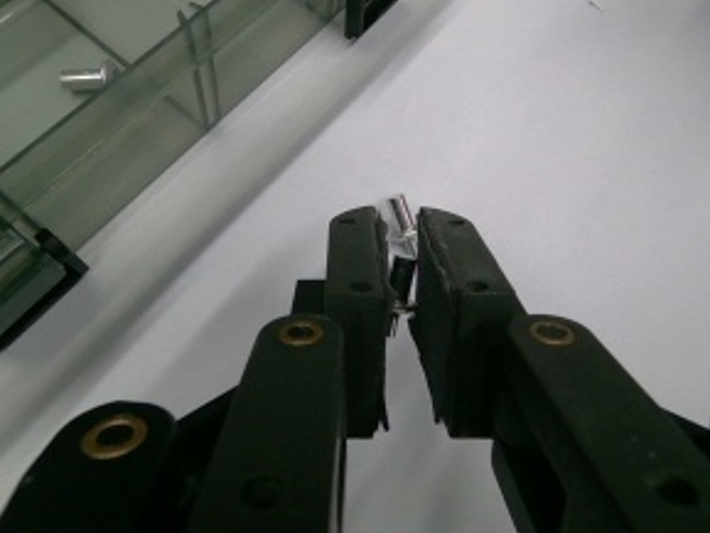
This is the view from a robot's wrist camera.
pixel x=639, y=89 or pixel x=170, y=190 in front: pixel x=170, y=190
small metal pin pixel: x=401, y=219
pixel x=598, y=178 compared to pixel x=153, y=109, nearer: pixel x=153, y=109
